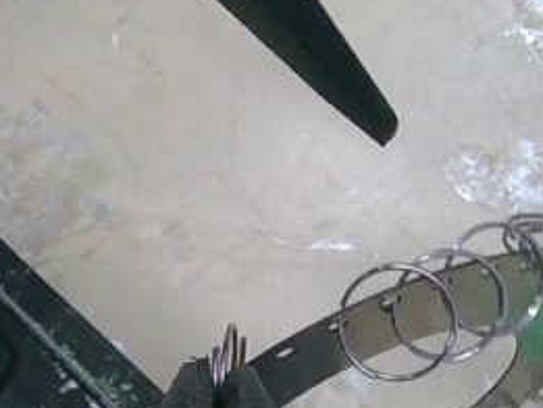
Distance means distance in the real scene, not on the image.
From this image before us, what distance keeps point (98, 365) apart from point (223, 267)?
3.77 inches

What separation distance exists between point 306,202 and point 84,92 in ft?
0.552

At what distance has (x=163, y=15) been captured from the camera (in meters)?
0.493

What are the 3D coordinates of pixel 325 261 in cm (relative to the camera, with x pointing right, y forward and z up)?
(2.7, 41.7, -3.0)

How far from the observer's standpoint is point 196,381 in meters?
0.121

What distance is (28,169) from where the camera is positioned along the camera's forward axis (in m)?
0.512

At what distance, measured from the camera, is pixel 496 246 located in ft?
1.267

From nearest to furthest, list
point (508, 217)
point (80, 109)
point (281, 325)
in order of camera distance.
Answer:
point (508, 217) < point (281, 325) < point (80, 109)

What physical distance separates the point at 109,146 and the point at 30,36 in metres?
0.105

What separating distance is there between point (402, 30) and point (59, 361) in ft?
0.871

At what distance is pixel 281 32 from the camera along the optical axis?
12.8 cm

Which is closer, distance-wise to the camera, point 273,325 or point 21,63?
point 273,325

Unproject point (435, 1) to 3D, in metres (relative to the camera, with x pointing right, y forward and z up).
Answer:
(0.082, 0.424, 0.100)

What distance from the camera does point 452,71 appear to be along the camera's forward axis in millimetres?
412

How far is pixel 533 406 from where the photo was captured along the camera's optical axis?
362 mm

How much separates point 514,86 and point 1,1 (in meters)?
0.343

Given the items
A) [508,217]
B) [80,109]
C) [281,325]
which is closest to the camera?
[508,217]

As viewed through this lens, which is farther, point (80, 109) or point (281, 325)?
point (80, 109)

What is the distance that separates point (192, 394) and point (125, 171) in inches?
14.81

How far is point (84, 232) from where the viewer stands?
19.05 inches

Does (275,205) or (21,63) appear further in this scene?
(21,63)

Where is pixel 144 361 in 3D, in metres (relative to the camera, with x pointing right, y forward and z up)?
(-0.071, 0.449, -0.088)

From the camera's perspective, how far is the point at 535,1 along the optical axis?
0.403m
